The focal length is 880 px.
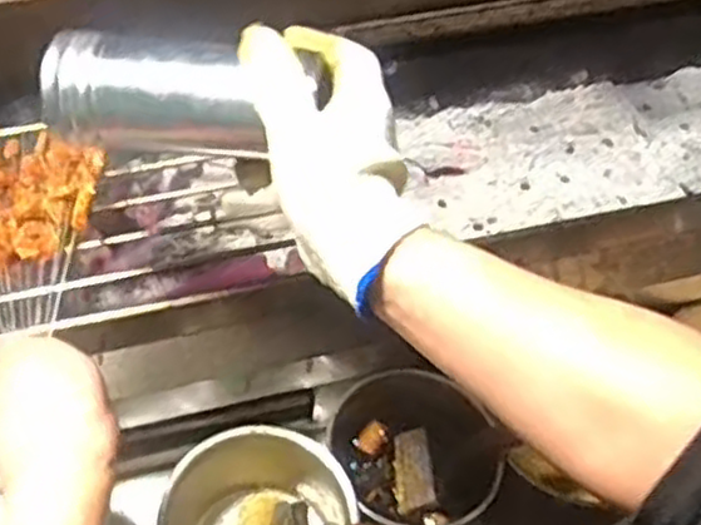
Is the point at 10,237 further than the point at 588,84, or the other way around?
the point at 588,84

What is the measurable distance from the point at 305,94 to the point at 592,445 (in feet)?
0.728

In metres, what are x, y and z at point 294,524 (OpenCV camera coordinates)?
(-0.044, 0.202, 0.671)

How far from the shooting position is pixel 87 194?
590 millimetres

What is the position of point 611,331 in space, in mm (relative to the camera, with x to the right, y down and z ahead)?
(127, 34, 439)

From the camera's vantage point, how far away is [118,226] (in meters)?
0.742

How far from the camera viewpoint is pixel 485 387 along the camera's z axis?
0.443m

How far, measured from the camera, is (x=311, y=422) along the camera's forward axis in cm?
76.2

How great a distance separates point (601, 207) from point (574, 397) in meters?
0.421

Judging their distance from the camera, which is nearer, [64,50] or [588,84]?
[64,50]

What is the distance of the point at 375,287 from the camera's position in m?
0.452

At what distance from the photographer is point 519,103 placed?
0.878m

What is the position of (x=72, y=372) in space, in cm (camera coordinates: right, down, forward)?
(-16.4, 6.5, 50.5)

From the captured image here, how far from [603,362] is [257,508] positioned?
386 millimetres

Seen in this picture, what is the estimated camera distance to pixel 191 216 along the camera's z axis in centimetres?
74.9

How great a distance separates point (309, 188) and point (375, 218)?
3.8 cm

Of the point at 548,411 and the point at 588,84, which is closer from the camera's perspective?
the point at 548,411

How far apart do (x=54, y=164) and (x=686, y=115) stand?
60.8cm

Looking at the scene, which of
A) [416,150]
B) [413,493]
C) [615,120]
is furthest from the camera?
[615,120]

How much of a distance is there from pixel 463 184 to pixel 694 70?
0.307 m

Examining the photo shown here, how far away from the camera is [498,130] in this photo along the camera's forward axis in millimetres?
857

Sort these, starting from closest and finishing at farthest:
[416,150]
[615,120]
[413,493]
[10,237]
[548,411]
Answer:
[548,411] < [10,237] < [413,493] < [416,150] < [615,120]

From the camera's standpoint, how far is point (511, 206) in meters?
0.795
